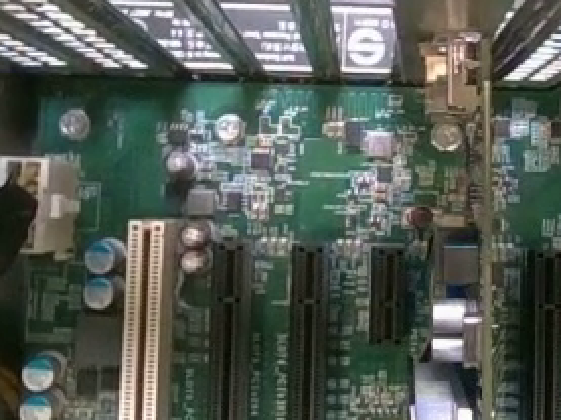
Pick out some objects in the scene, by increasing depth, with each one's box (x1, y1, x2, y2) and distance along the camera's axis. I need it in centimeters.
- cylindrical capacitor: [20, 351, 67, 392], 20.1 cm
- cylindrical capacitor: [83, 276, 124, 312], 20.5 cm
- cylindrical capacitor: [83, 237, 126, 276], 20.7 cm
- black expansion slot: [369, 243, 409, 345], 21.1 cm

